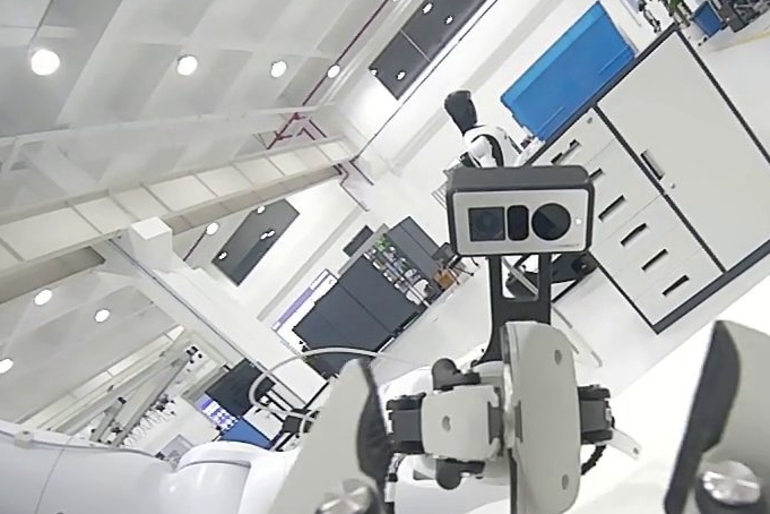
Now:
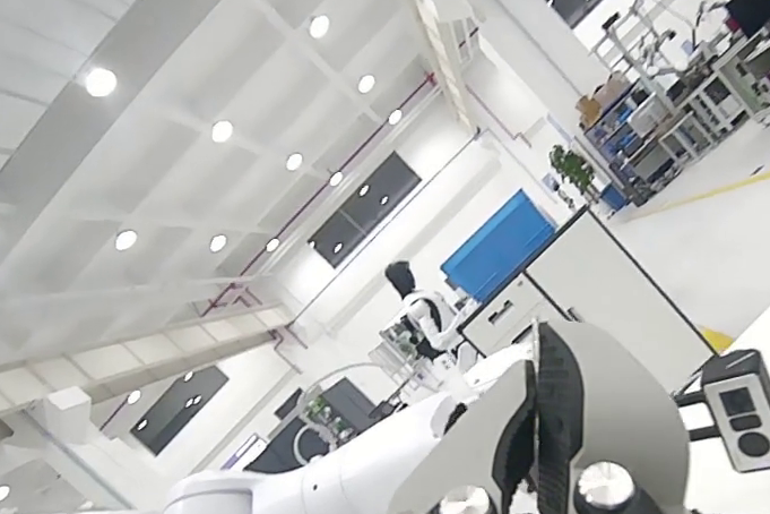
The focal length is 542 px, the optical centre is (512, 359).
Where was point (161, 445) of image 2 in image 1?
[241, 276]
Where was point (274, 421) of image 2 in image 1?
[343, 258]
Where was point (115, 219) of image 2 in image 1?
[175, 42]
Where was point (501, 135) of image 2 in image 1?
out of view
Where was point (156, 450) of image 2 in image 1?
[237, 280]
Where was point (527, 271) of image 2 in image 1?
[598, 105]
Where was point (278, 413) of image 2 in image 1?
[347, 250]
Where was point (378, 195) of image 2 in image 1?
[442, 13]
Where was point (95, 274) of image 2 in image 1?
[162, 102]
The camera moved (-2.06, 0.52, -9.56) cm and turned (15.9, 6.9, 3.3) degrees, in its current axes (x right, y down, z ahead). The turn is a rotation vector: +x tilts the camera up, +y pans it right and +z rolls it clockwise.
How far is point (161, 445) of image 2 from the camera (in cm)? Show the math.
Match in image 1: (241, 276)
Lens distortion: too large to triangulate
Depth by eye: about 616.0 cm
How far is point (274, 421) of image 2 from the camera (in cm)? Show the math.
Match in image 1: (343, 258)
Lens distortion: small
With the camera's turn undone = (343, 258) rotated by (-15.9, -6.9, -3.3) degrees = (269, 421)
Disparity in x = 269 - 274 = -5 px, too small to triangulate
Depth by eye: about 628.7 cm
